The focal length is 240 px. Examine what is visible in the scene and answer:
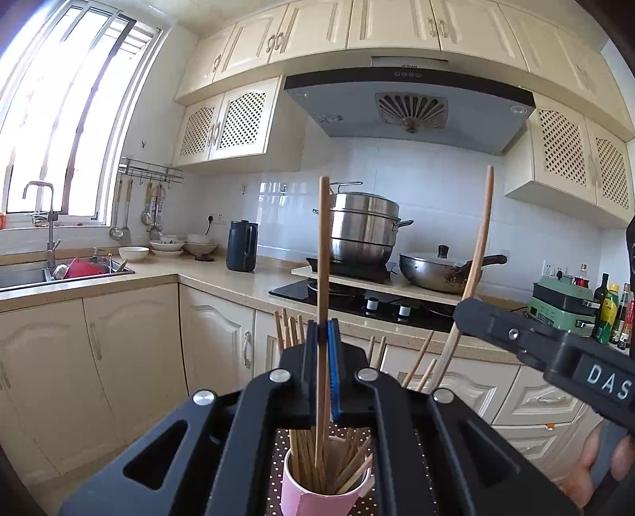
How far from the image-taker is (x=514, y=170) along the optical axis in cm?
72.5

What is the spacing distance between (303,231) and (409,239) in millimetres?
560

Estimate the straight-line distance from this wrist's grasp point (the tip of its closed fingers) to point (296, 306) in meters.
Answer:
0.576

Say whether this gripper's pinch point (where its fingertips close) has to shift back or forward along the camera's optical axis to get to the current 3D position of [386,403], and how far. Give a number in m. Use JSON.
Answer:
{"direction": "back", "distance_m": 0.067}

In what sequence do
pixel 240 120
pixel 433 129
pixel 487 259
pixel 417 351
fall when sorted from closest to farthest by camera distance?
pixel 487 259 → pixel 417 351 → pixel 433 129 → pixel 240 120

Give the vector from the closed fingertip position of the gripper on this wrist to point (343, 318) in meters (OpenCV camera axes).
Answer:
(0.065, 0.108, 0.513)

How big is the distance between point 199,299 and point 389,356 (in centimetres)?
68.4

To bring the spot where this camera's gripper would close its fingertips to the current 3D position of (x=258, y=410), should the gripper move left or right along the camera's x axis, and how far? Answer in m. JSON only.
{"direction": "left", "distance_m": 0.017}

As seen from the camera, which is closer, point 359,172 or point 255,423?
point 255,423

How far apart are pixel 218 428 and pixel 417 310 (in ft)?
2.601

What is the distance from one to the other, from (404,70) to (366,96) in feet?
0.627

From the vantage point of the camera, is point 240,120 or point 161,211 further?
point 161,211

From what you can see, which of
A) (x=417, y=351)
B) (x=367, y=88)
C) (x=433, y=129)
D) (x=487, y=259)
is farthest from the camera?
(x=433, y=129)

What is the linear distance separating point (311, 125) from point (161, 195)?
98.2 cm

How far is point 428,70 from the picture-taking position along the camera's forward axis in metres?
0.525

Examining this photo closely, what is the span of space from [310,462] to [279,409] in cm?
18.1

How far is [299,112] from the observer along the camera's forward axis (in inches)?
43.99

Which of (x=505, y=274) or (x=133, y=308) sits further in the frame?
(x=505, y=274)

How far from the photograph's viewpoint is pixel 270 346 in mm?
722

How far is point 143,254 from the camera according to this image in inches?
37.49

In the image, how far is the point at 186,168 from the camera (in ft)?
4.166

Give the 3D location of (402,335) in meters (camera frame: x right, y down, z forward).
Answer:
(0.205, 0.174, 0.564)

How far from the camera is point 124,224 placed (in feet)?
3.340

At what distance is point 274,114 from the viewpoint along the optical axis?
3.099 feet

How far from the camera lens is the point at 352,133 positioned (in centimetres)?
109.0

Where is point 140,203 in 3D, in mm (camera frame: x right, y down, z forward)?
(-1029, -360, 1091)

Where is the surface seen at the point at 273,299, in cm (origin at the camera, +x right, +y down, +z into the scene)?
(-14.0, 10.3, 72.8)
